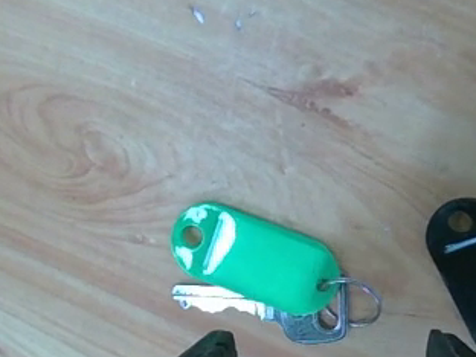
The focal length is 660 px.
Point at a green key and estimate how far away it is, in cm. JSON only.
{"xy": [237, 250], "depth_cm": 18.0}
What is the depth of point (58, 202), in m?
0.19
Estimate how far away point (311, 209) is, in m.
0.18
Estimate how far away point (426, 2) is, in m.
0.16
